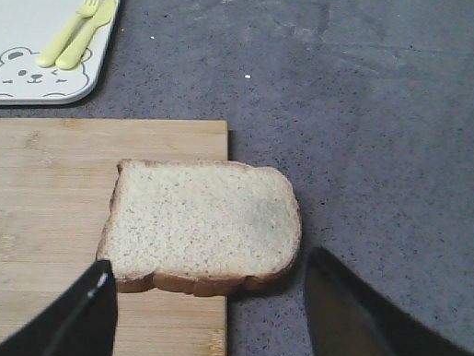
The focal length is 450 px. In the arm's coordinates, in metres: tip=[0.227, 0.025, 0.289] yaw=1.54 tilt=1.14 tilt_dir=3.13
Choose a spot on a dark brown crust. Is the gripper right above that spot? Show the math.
Dark brown crust: at (214, 285)
Where the gripper would land: below the image
Error right in the image ≈ -0.007 m
Error up in the image ≈ 0.089 m
Image right, in the arm's axes = (cos(yaw), sin(yaw)) = (cos(1.54), sin(1.54)) = (0.031, 1.000)
Image up, in the arm's axes = (-sin(yaw), cos(yaw)) = (-1.000, 0.031)
Move = error right × image right + error up × image up = -0.007 × (0.031, 1.000) + 0.089 × (-1.000, 0.031) = (-0.089, -0.004) m
Target = tip + move = (0.227, 0.025) + (-0.089, -0.004) = (0.138, 0.021) m
Length of the move = √((-0.089)² + (-0.004)²) = 0.089 m
Lined up (within 0.02 m)? 0.089 ≥ 0.02, so no
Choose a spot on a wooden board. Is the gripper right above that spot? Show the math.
Wooden board: at (12, 192)
Where the gripper would land: below the image
Error right in the image ≈ -0.166 m
Error up in the image ≈ 0.181 m
Image right, in the arm's axes = (cos(yaw), sin(yaw)) = (cos(1.54), sin(1.54)) = (0.031, 1.000)
Image up, in the arm's axes = (-sin(yaw), cos(yaw)) = (-1.000, 0.031)
Move = error right × image right + error up × image up = -0.166 × (0.031, 1.000) + 0.181 × (-1.000, 0.031) = (-0.186, -0.160) m
Target = tip + move = (0.227, 0.025) + (-0.186, -0.160) = (0.041, -0.135) m
Length of the move = √((-0.186)² + (-0.160)²) = 0.245 m
Lined up (within 0.02 m)? 0.245 ≥ 0.02, so no
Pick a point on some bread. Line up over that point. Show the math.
Bread: at (201, 227)
Where the gripper would land: below the image
Error right in the image ≈ -0.015 m
Error up in the image ≈ 0.131 m
Image right, in the arm's axes = (cos(yaw), sin(yaw)) = (cos(1.54), sin(1.54)) = (0.031, 1.000)
Image up, in the arm's axes = (-sin(yaw), cos(yaw)) = (-1.000, 0.031)
Move = error right × image right + error up × image up = -0.015 × (0.031, 1.000) + 0.131 × (-1.000, 0.031) = (-0.131, -0.011) m
Target = tip + move = (0.227, 0.025) + (-0.131, -0.011) = (0.096, 0.014) m
Length of the move = √((-0.131)² + (-0.011)²) = 0.131 m
Lined up already (within 0.02 m)? 0.131 ≥ 0.02, so no
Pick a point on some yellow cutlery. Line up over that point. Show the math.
Yellow cutlery: at (70, 58)
Where the gripper would land: below the image
Error right in the image ≈ -0.159 m
Error up in the image ≈ 0.375 m
Image right, in the arm's axes = (cos(yaw), sin(yaw)) = (cos(1.54), sin(1.54)) = (0.031, 1.000)
Image up, in the arm's axes = (-sin(yaw), cos(yaw)) = (-1.000, 0.031)
Move = error right × image right + error up × image up = -0.159 × (0.031, 1.000) + 0.375 × (-1.000, 0.031) = (-0.380, -0.147) m
Target = tip + move = (0.227, 0.025) + (-0.380, -0.147) = (-0.153, -0.122) m
Length of the move = √((-0.380)² + (-0.147)²) = 0.407 m
Lined up already (within 0.02 m)? 0.407 ≥ 0.02, so no
